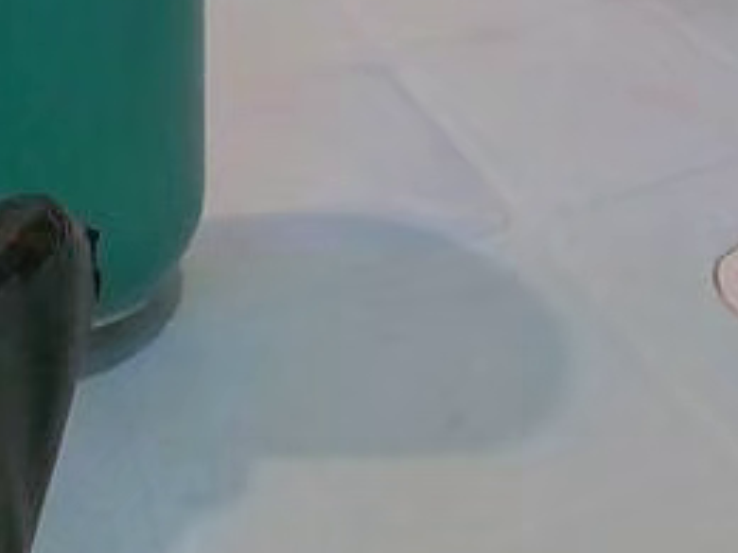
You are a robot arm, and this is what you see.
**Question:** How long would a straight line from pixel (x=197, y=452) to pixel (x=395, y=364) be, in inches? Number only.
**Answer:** 1.9

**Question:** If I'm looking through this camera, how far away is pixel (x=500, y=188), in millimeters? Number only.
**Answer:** 314

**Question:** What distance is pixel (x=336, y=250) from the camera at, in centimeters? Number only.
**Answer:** 28.7

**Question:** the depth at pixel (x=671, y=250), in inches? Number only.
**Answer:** 11.5

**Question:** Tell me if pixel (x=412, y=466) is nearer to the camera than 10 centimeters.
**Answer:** No

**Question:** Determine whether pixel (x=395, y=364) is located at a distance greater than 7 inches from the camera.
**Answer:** Yes

